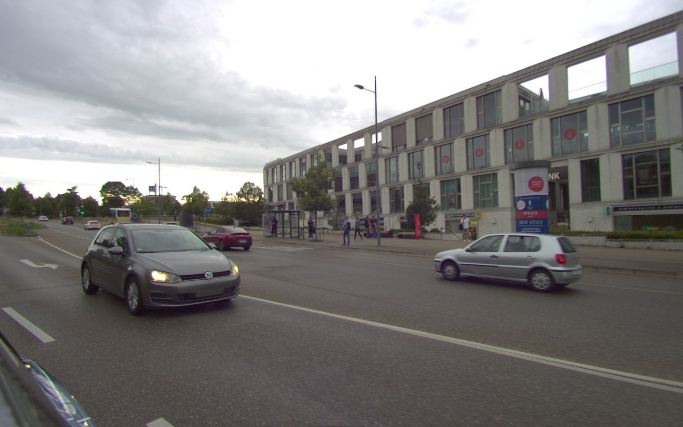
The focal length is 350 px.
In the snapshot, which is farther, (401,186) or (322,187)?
(401,186)

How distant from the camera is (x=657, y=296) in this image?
8.23 metres

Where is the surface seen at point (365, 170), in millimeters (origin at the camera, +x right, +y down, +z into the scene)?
(4284, -5915, 51675)

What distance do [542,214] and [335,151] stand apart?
43.9m

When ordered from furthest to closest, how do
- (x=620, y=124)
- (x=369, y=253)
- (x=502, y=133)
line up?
1. (x=502, y=133)
2. (x=620, y=124)
3. (x=369, y=253)

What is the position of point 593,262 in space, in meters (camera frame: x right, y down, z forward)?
(5.59, 1.05, 7.71)

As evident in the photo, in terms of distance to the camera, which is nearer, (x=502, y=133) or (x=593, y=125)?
(x=593, y=125)

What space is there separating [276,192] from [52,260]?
6093 cm

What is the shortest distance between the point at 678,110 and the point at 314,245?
26288 millimetres

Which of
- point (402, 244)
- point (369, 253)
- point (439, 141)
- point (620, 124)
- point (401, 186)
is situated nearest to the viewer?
point (369, 253)

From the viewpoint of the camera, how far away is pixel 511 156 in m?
33.9

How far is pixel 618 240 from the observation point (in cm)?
1780

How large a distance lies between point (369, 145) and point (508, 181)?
846 inches

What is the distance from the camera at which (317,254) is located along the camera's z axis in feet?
68.4

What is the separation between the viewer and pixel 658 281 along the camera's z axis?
1015 centimetres

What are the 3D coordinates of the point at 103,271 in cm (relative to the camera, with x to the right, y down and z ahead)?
(-435, 107, 662)

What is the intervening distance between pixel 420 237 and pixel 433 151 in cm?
1703

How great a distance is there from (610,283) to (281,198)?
6906cm

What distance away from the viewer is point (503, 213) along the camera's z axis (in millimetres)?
33962

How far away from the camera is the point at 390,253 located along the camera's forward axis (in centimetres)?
1895

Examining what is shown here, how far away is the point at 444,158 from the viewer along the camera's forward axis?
132ft

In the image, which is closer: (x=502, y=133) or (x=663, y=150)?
(x=663, y=150)

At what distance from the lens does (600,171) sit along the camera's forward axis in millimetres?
27599
